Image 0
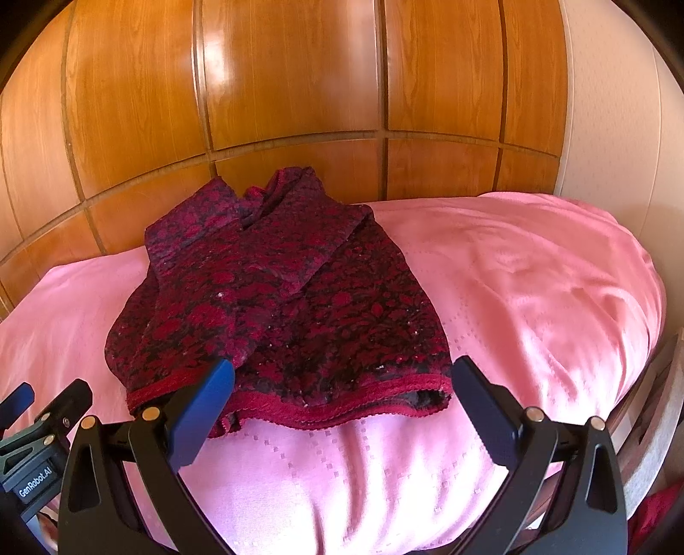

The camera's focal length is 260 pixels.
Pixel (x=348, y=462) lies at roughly 154 mm from the camera.
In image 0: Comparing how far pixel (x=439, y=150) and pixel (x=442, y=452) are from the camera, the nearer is pixel (x=442, y=452).
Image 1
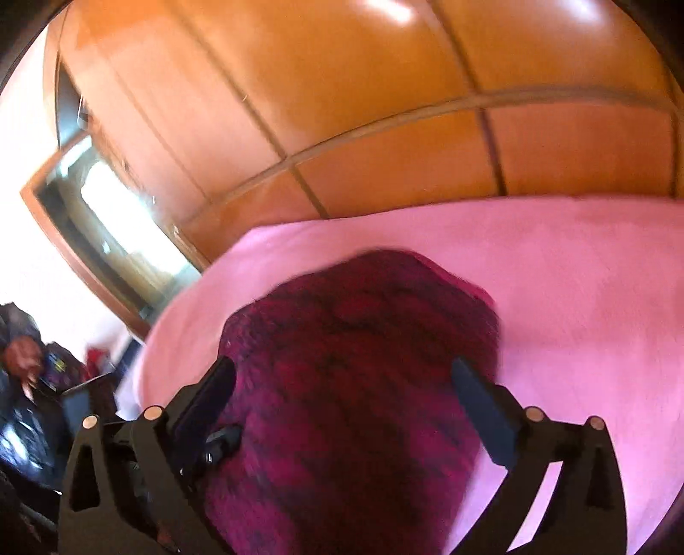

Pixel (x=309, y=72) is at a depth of 313 mm.
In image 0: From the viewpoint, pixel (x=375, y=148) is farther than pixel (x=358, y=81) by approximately 123 mm.
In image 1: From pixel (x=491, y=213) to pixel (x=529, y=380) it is 244 mm.
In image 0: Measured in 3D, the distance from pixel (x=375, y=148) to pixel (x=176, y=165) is 488 mm.
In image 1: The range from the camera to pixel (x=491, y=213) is 323 mm.
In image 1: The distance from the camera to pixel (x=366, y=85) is 306 mm.
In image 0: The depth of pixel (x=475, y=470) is 142 mm.
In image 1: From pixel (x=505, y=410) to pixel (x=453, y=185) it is 393 mm.
